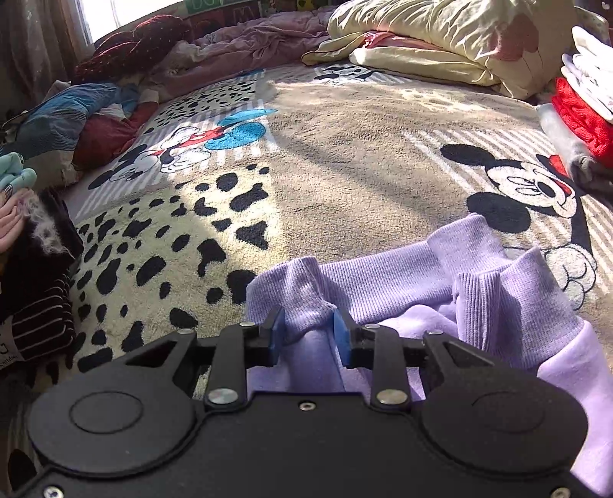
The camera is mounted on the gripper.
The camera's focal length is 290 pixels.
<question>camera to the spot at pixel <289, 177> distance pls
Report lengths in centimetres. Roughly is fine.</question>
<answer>30 cm</answer>
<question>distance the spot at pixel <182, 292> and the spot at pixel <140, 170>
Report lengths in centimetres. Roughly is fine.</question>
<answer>31 cm</answer>
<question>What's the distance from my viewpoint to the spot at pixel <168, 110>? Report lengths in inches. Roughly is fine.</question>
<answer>27 in</answer>
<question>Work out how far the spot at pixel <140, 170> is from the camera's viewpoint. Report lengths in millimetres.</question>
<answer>401 mm</answer>
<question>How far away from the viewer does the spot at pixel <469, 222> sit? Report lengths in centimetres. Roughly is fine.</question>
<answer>17 cm</answer>
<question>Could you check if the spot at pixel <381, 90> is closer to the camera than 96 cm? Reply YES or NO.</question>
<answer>YES</answer>
